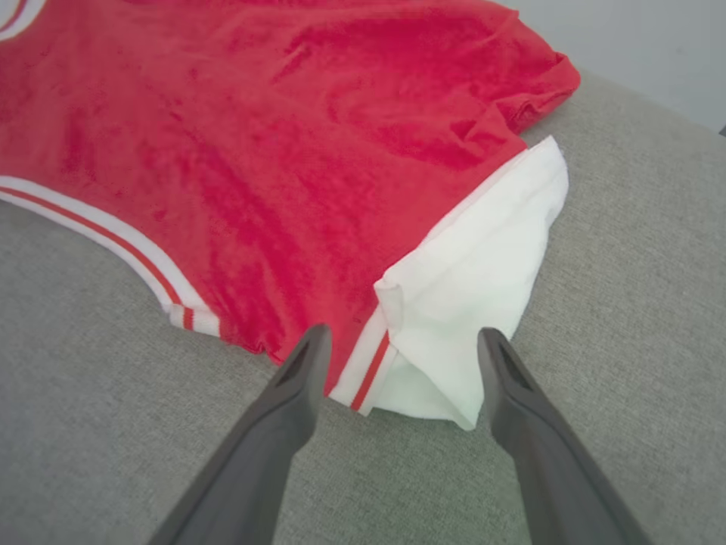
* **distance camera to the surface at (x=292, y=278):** 18.0 cm
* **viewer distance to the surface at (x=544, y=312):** 17.5 cm
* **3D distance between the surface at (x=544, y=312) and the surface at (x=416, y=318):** 6.7 cm
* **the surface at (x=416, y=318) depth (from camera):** 15.7 cm
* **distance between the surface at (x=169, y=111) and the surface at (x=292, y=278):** 12.4 cm
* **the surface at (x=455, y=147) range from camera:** 20.2 cm
